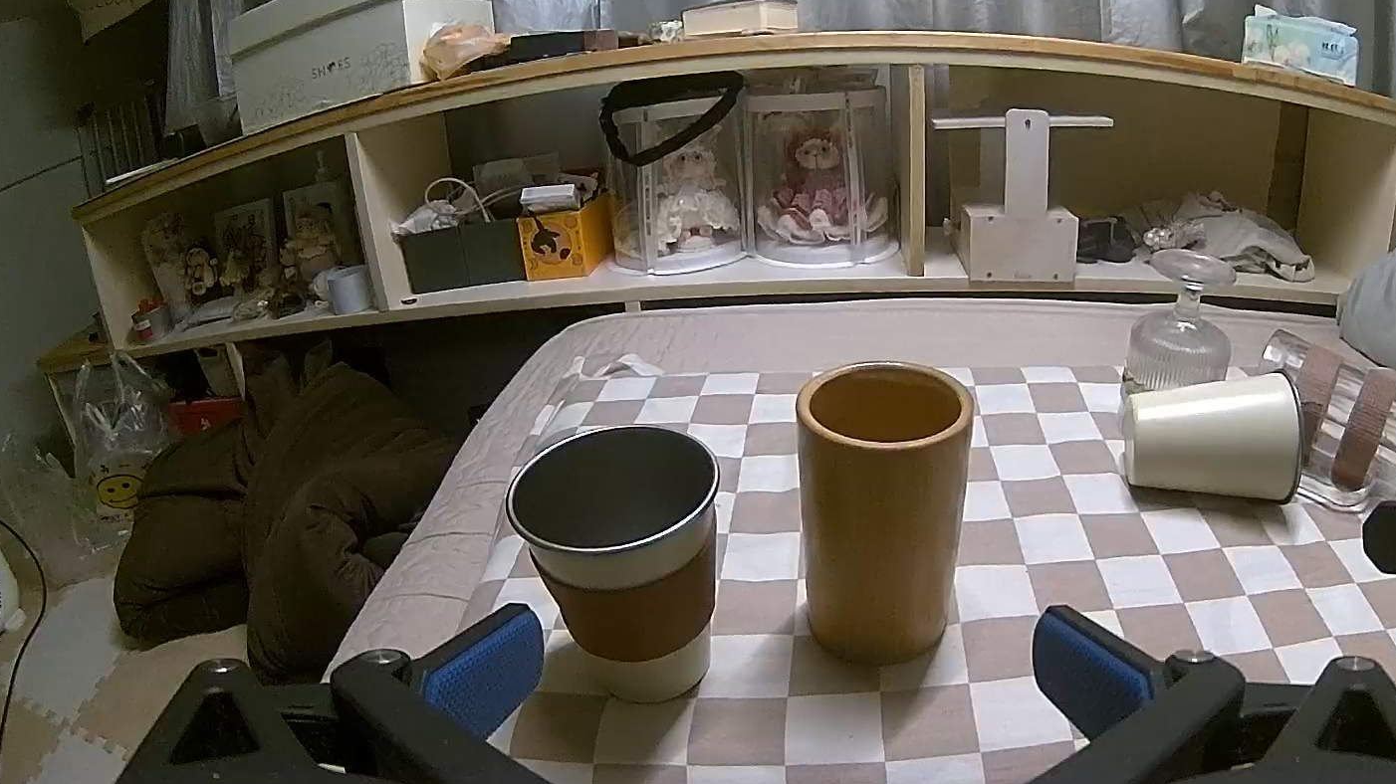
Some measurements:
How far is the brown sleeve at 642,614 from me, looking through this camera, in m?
The brown sleeve at 642,614 sits about 0.278 m away.
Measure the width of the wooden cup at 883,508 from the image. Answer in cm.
Looks like 6.6 cm.
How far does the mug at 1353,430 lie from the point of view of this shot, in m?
Maybe 0.380 m.
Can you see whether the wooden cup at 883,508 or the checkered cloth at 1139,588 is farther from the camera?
It would be the checkered cloth.
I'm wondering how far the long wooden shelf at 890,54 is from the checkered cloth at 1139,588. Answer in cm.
I'd say 61.7 cm.
